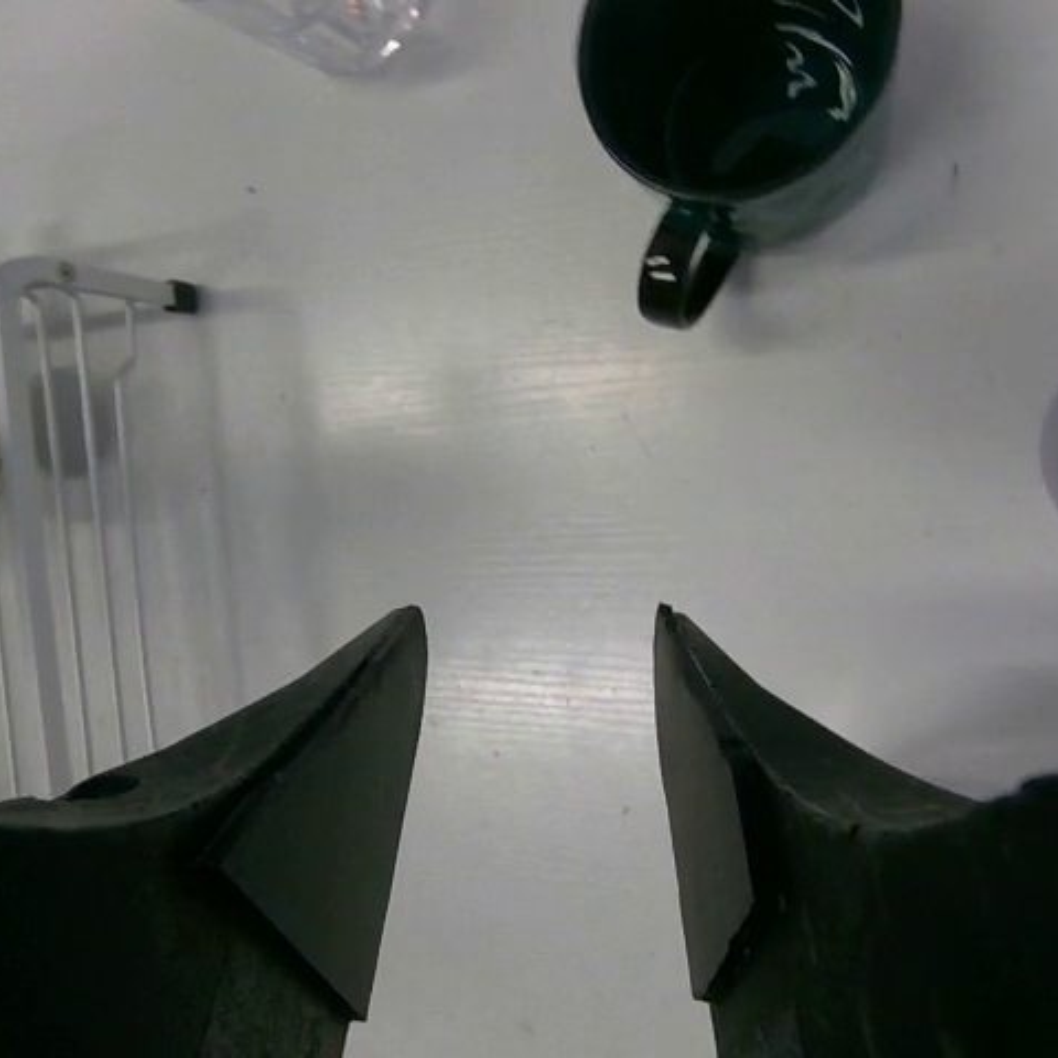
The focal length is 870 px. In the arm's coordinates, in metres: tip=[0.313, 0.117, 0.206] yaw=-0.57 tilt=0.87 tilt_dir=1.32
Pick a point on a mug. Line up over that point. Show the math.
Mug: at (741, 109)
Going straight down, the gripper lands at: (735, 540)
Error right in the image ≈ 0.001 m
Error up in the image ≈ 0.158 m
Image right, in the arm's axes = (cos(yaw), sin(yaw)) = (cos(-0.57), sin(-0.57)) = (0.842, -0.540)
Image up, in the arm's axes = (-sin(yaw), cos(yaw)) = (0.540, 0.842)
Move = error right * image right + error up * image up = 0.001 * (0.842, -0.540) + 0.158 * (0.540, 0.842) = (0.086, 0.132) m
New position = tip + move = (0.313, 0.117) + (0.086, 0.132) = (0.399, 0.249) m
Distance to move = sqrt(0.086^2 + 0.132^2) = 0.158 m
Lined up before the move (within 0.02 m)? 0.158 >= 0.02, so no
